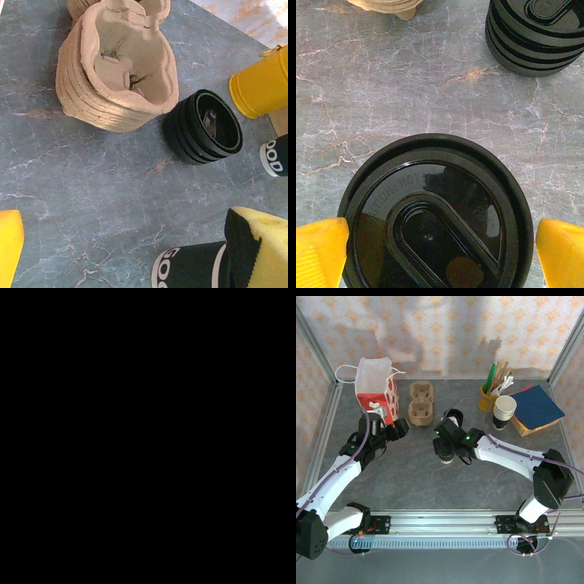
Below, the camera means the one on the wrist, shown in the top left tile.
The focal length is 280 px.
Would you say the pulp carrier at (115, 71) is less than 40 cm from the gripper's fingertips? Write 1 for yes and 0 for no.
1
